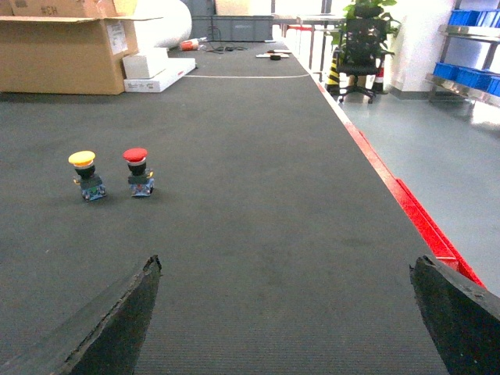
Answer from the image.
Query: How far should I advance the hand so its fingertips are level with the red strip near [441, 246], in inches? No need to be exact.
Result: 11 in forward.
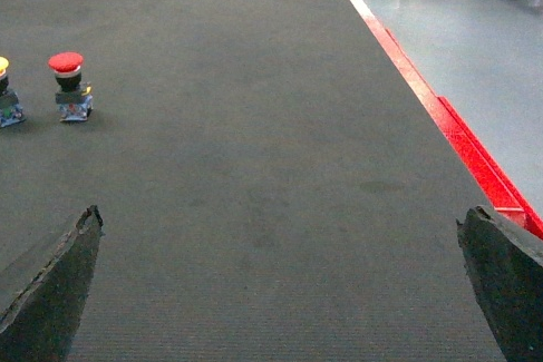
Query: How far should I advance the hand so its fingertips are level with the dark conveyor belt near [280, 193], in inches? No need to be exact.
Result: 11 in forward.
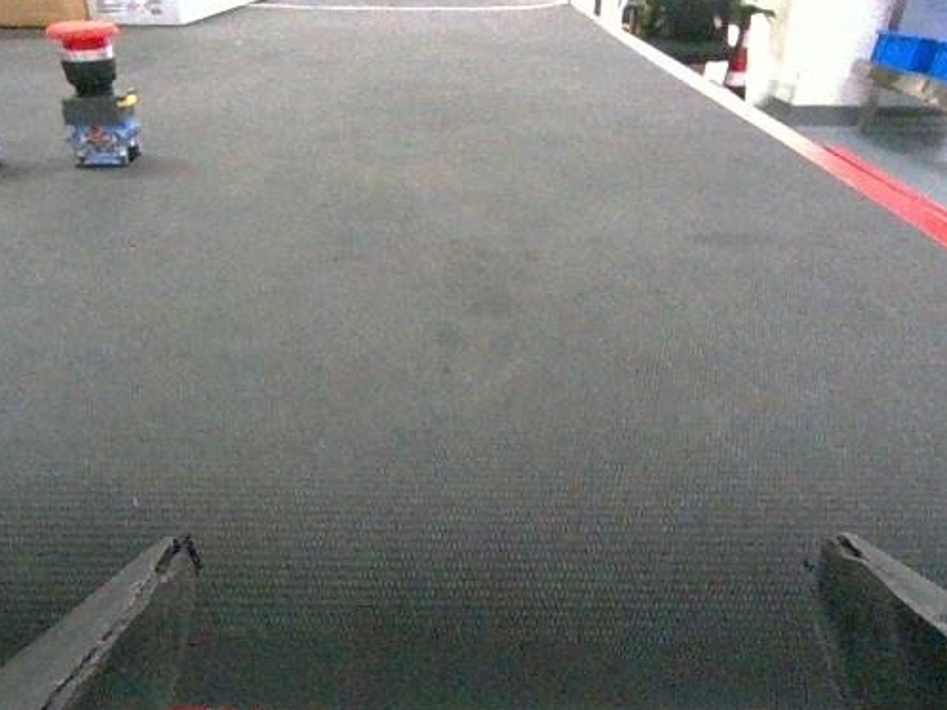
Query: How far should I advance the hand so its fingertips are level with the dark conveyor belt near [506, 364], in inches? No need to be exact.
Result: 6 in forward.
